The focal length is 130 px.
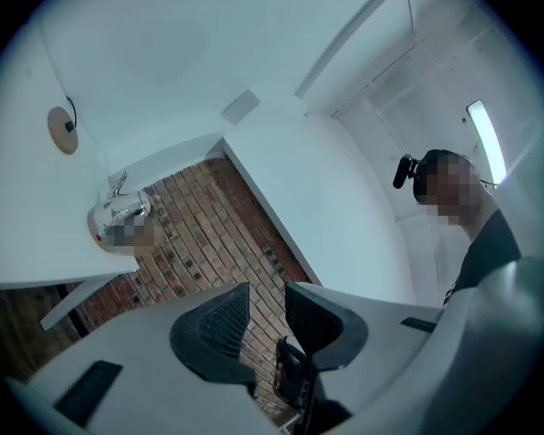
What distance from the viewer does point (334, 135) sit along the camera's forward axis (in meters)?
1.32

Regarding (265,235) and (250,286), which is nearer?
(250,286)

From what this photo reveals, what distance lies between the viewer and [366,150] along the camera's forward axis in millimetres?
1483

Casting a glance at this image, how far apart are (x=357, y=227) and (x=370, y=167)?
1.10m

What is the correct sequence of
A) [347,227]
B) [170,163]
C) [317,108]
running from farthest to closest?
[317,108] → [347,227] → [170,163]

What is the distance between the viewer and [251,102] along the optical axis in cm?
63.8

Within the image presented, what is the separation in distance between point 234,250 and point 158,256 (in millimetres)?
404

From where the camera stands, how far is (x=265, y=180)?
2.493 ft

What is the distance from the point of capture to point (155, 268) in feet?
1.70

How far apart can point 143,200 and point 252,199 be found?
61.2cm

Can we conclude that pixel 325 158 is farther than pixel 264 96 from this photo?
Yes

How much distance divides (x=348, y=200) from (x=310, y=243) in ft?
2.00

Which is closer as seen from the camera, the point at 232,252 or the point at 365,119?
the point at 232,252

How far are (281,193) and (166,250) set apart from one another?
69.7 cm

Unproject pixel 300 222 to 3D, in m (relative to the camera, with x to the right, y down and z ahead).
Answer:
(0.168, 0.029, 0.795)

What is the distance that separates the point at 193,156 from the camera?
27.44 inches

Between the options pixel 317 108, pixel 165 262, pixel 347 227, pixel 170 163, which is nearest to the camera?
pixel 165 262

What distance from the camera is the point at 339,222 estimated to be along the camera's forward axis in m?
0.96

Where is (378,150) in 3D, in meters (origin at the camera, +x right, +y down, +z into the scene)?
(1.364, -0.854, 1.379)

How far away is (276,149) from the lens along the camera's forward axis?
2.816 feet

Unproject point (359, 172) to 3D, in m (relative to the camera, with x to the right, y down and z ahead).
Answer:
(0.991, -0.512, 1.346)

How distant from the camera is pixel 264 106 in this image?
2.217 feet

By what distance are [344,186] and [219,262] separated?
3.792 feet
